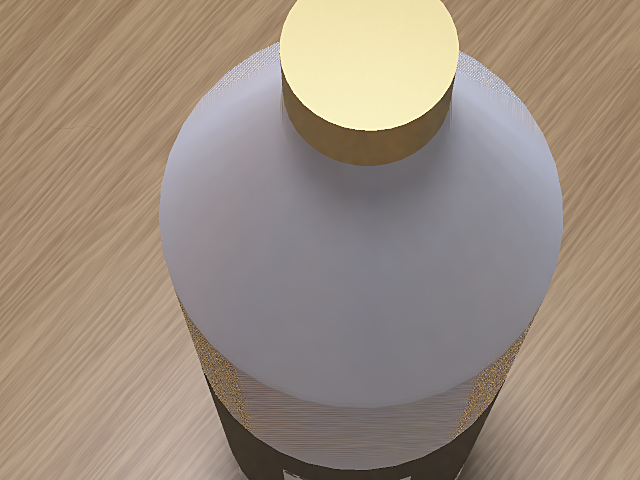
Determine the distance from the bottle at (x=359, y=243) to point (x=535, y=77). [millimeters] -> 326mm
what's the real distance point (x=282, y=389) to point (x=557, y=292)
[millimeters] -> 267mm
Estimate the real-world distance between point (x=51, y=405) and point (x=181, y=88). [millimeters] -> 135mm
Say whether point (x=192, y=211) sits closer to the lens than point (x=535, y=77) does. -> Yep
